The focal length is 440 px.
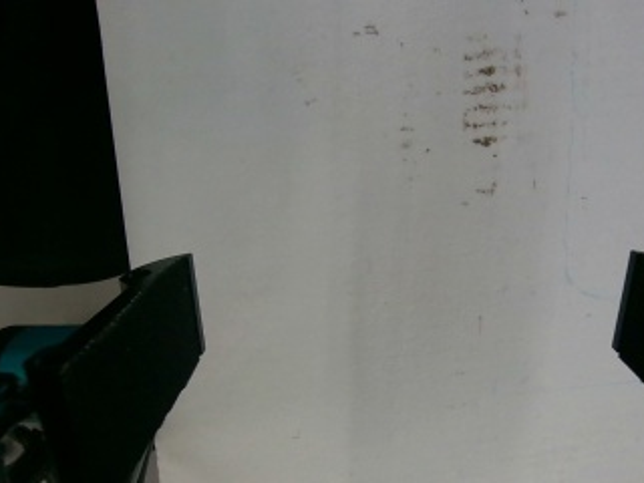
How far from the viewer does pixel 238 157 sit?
0.285m

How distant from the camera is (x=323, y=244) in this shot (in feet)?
0.971

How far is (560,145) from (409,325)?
0.163 metres

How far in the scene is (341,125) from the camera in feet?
0.927

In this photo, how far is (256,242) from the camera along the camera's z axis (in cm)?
29.5

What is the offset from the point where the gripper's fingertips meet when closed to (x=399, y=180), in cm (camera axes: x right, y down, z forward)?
(3.4, -4.7, 17.8)

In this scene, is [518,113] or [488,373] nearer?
[518,113]

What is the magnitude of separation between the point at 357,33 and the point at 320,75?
3.5cm

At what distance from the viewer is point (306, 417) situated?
31.7cm

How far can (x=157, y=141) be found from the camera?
28.3 cm

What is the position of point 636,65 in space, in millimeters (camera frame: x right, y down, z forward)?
(215, -120, 279)

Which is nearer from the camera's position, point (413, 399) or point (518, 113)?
point (518, 113)

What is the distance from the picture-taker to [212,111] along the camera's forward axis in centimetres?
28.0

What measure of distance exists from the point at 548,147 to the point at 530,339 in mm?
139

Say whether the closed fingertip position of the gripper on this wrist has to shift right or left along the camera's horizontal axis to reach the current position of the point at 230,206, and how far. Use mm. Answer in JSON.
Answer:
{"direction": "left", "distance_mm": 77}

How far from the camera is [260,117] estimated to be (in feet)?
0.923

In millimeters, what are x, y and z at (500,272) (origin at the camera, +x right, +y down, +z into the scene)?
(127, 22, 302)

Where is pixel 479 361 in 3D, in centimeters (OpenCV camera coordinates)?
(11.7, 8.8, 31.3)

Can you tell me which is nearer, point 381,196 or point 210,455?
point 381,196

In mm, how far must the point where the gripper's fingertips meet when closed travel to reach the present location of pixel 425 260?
195

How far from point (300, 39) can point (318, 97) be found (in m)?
0.037

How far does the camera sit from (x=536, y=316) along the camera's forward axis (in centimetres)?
30.9

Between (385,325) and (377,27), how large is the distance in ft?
0.647

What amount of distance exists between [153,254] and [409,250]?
0.556 ft

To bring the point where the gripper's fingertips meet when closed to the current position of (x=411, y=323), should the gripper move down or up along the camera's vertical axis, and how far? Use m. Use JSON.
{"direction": "down", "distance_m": 0.052}
